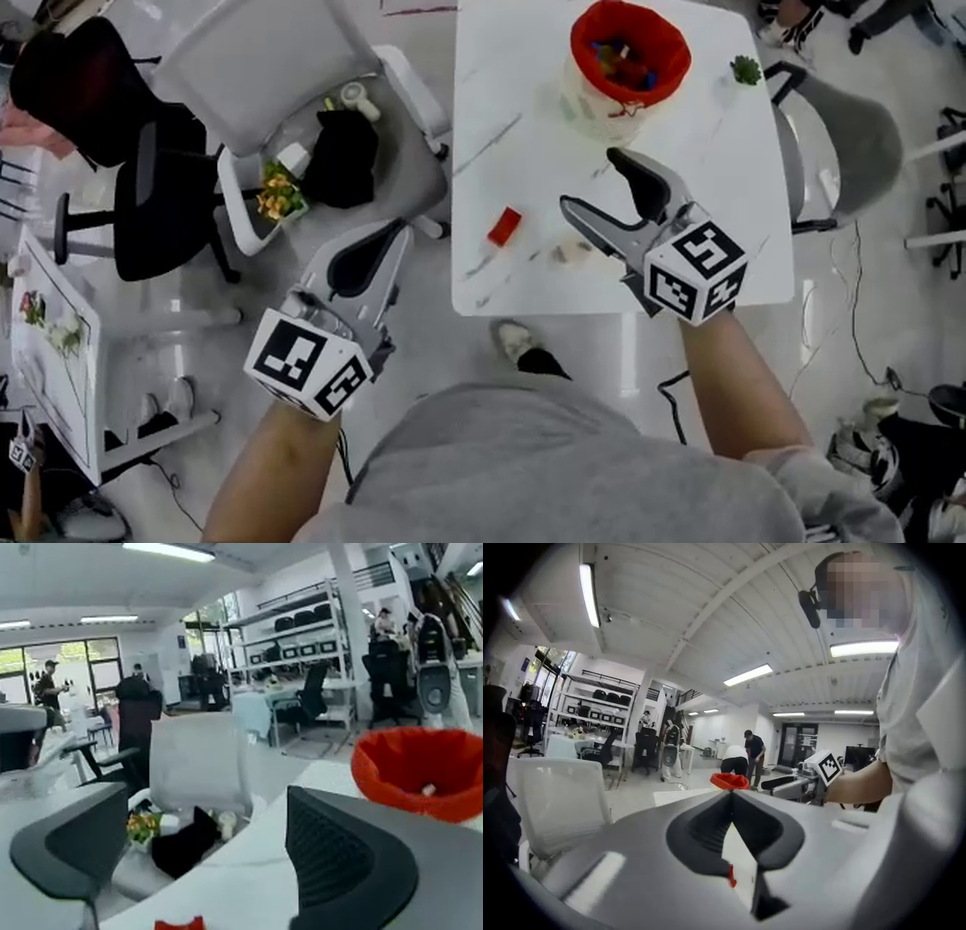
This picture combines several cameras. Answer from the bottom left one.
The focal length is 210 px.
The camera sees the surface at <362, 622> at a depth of 256.3 centimetres.
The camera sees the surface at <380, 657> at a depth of 212.7 centimetres.
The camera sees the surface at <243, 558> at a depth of 272.4 centimetres.
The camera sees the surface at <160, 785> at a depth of 92.9 centimetres.
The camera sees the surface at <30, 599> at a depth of 186.9 centimetres.
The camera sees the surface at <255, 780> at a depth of 208.8 centimetres.
